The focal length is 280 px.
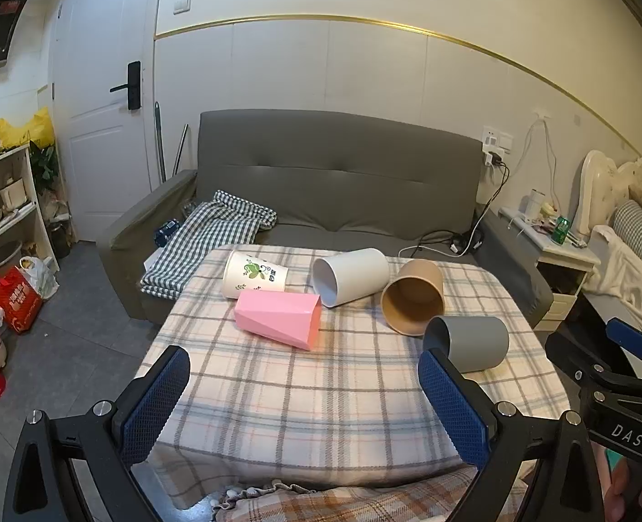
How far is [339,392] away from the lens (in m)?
0.28

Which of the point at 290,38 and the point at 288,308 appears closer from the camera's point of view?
the point at 288,308

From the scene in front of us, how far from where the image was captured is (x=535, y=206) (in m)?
1.01

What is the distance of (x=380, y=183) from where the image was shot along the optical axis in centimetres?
101.2

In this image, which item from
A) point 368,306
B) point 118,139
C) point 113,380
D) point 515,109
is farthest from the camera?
point 118,139

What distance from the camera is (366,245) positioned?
993 millimetres

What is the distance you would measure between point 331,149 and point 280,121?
0.717 ft

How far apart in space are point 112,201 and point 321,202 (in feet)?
3.96

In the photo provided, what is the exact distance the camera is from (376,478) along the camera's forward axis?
0.20 metres

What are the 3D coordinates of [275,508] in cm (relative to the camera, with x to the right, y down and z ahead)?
(-3.2, 19.6, 15.6)

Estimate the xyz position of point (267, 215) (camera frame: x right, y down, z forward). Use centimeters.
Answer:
(-20.1, -17.1, 103.1)

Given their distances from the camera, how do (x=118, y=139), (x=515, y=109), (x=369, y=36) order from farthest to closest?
(x=118, y=139) → (x=515, y=109) → (x=369, y=36)

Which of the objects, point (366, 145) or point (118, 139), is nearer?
point (366, 145)

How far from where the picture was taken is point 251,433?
0.23m

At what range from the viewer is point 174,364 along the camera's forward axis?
0.09 m

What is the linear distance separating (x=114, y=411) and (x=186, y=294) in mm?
359

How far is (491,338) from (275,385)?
0.26m

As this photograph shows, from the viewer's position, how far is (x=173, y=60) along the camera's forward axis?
2.886 ft

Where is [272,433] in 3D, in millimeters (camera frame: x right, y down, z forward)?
(-44, 165, 228)

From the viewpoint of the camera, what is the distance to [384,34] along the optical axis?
816mm

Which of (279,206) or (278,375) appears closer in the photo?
(278,375)

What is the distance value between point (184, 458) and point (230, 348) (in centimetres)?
14.6

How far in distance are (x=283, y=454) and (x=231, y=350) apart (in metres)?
0.14
